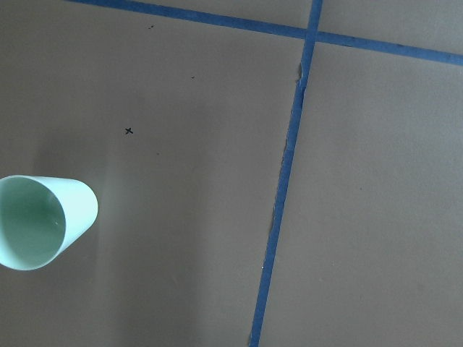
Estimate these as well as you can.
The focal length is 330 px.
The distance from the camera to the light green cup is 33 centimeters.
